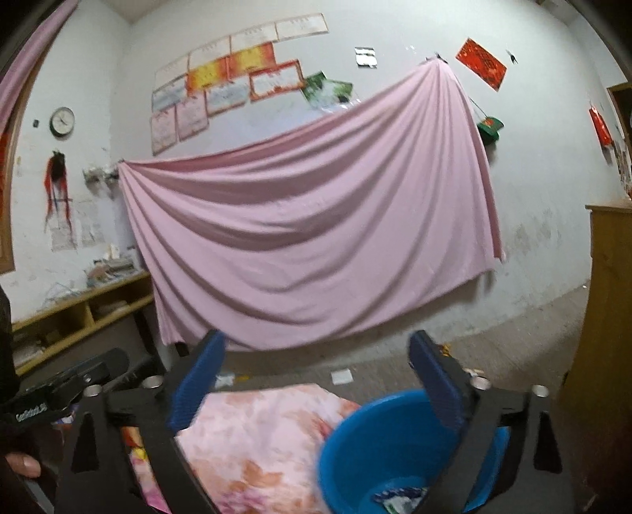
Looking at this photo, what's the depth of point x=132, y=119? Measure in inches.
I'd estimate 41.2 inches.
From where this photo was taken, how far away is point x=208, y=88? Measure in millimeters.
Looks like 994 millimeters.
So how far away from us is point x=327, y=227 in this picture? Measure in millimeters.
About 1038 millimeters from the camera.
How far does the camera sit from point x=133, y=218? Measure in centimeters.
About 102.1 centimeters.
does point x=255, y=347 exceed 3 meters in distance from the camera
no
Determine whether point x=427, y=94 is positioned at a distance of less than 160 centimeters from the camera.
yes
